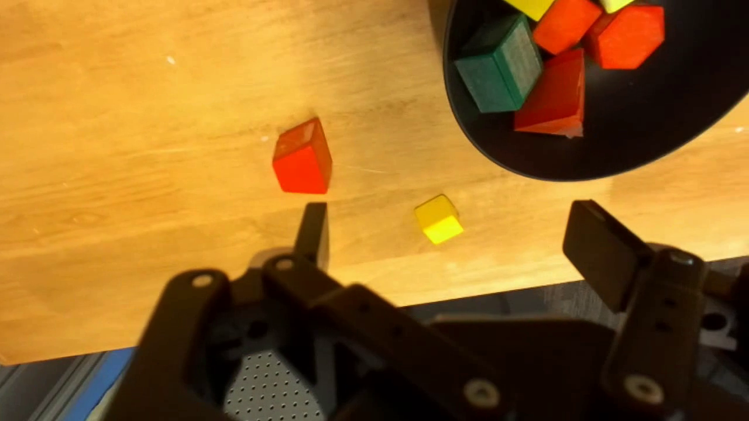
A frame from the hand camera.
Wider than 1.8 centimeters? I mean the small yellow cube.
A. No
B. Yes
B.
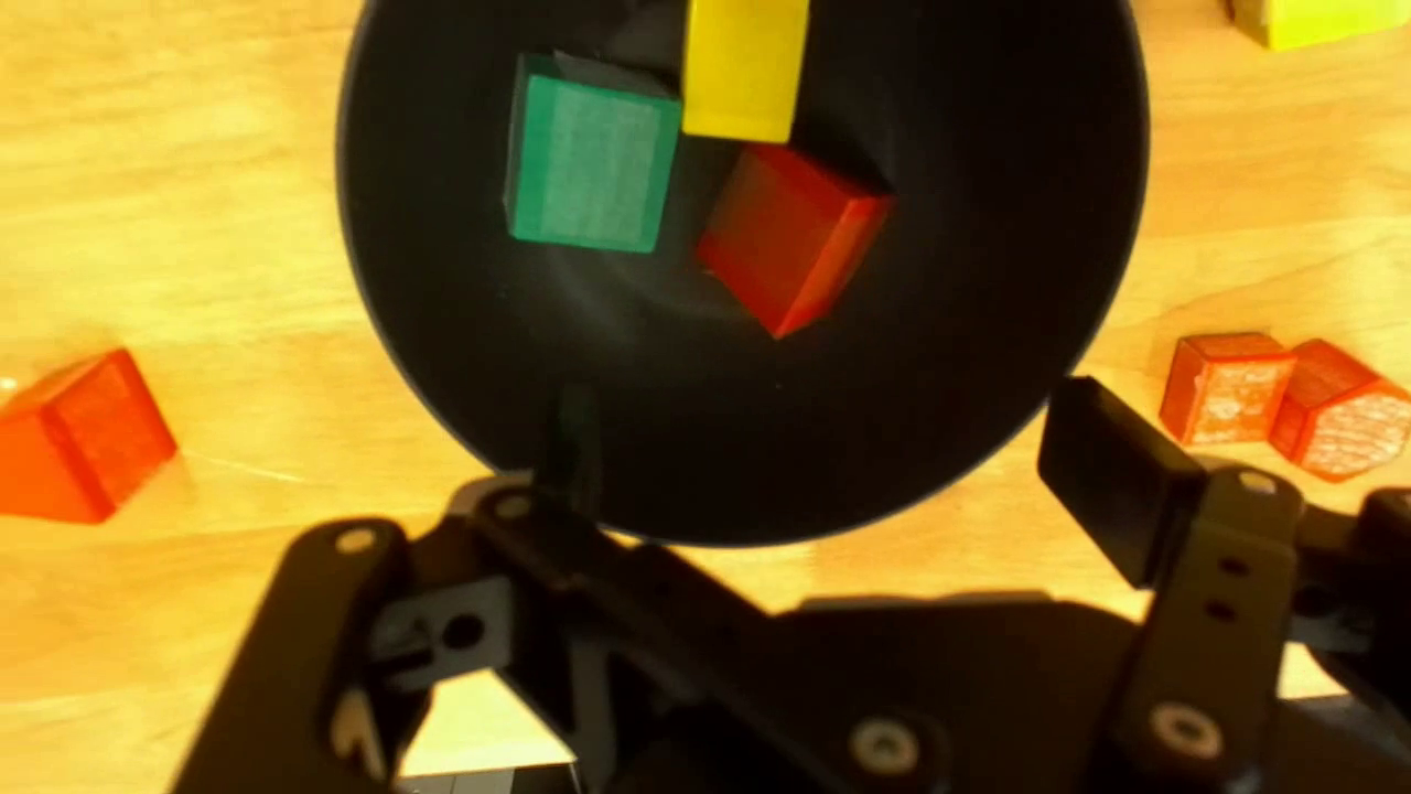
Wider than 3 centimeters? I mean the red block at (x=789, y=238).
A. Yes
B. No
A.
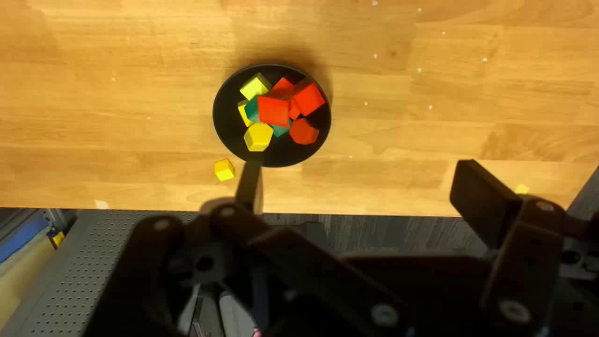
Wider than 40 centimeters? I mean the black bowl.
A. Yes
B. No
B.
